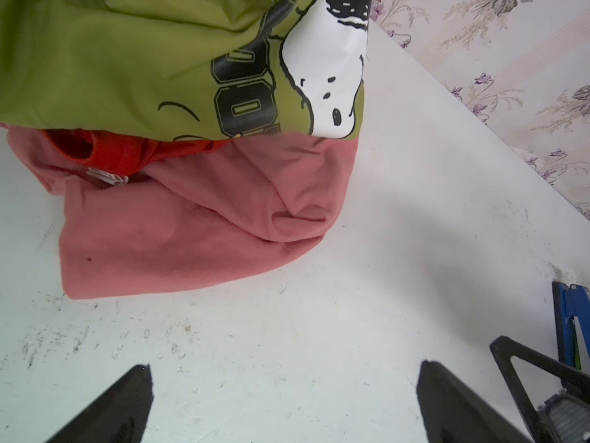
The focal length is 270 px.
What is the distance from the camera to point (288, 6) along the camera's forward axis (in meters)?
0.16

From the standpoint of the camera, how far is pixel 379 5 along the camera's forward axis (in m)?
0.37

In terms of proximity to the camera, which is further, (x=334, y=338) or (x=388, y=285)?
(x=388, y=285)

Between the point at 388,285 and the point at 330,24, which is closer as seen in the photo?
the point at 330,24

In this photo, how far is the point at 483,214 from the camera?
0.41 meters

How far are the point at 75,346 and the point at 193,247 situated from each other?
9.2 cm

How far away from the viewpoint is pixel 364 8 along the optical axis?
18.3cm

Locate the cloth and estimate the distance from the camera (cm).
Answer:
(197, 235), 20.3 cm

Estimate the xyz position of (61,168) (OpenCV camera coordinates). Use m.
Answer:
(-0.153, -0.032, 0.176)

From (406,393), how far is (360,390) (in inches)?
2.37

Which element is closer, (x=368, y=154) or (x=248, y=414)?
(x=248, y=414)

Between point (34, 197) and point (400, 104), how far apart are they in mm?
381

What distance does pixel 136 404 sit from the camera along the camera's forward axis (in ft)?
0.28

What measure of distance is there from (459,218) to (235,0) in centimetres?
36.0

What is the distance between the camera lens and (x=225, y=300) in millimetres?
219

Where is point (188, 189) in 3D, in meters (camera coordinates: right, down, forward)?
(-0.077, -0.022, 0.196)

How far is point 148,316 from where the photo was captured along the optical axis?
0.19 metres

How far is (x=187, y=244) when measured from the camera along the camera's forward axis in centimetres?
19.9
